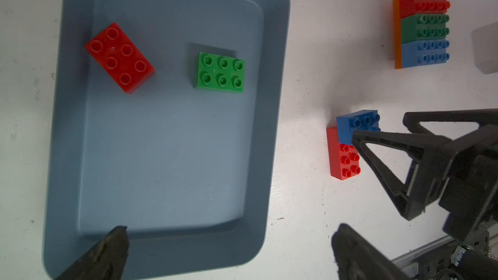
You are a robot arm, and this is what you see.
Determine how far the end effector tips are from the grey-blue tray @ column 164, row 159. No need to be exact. 14 cm.
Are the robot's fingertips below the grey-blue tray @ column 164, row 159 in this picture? Yes.
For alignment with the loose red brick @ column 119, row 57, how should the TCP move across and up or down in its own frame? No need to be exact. 10 cm to the left, 5 cm up.
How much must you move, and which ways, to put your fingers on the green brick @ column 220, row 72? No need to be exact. 1 cm to the left, 3 cm up, 14 cm forward.
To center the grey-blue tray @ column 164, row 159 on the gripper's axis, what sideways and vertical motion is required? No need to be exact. 7 cm to the left, 5 cm down.
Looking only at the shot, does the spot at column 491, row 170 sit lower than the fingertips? No.
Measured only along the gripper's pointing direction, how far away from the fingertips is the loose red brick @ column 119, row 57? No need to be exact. 12 cm.
